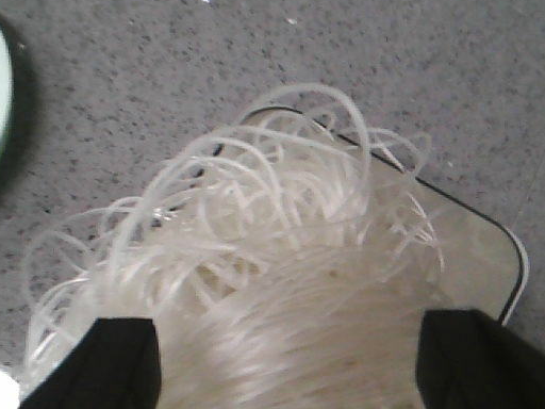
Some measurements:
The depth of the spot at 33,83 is twenty-nine centimetres.
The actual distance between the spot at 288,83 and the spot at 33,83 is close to fourteen centimetres.
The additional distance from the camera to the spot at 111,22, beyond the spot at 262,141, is six centimetres.
